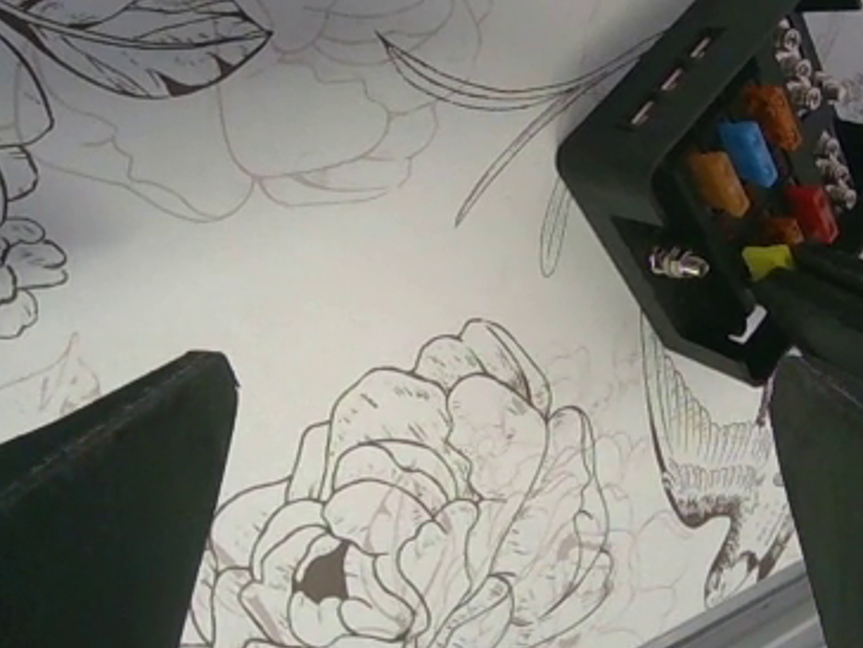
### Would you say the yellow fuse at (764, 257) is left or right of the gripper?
right

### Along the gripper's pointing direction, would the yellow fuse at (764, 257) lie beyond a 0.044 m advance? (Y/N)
Y

